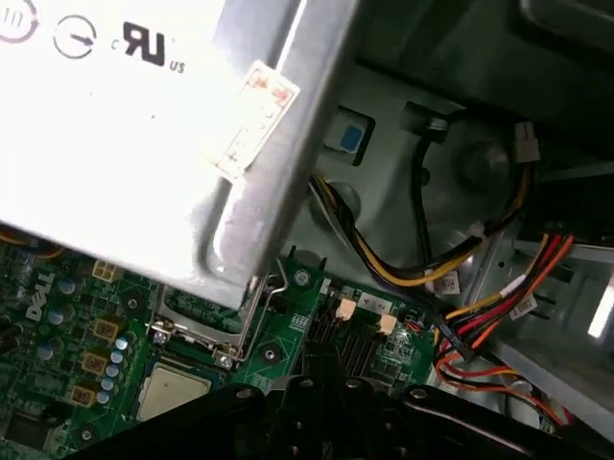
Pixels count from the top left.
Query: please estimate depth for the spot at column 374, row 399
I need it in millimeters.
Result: Estimated at 101 millimeters.
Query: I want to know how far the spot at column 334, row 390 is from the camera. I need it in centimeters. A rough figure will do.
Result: About 11 centimeters.
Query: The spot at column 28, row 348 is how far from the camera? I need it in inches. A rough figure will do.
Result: About 8 inches.
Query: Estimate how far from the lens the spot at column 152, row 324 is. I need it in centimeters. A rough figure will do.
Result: That's 19 centimeters.
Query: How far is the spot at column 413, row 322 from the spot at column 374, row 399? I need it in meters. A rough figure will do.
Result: Straight line: 0.09 meters.
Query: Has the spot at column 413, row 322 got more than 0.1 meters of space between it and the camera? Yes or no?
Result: Yes.
